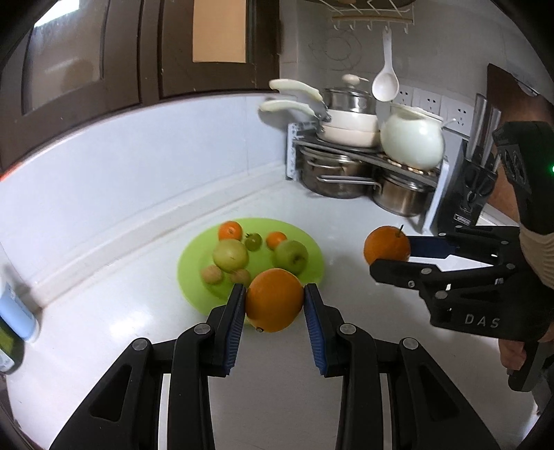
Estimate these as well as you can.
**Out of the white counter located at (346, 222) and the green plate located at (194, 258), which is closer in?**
green plate

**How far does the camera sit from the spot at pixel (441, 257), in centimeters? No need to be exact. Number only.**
14

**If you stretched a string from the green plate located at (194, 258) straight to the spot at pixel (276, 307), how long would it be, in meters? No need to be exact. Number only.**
0.25

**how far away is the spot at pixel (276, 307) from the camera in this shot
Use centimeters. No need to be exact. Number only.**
10

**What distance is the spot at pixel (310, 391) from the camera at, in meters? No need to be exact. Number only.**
0.18

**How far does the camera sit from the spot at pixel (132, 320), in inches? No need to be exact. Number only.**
9

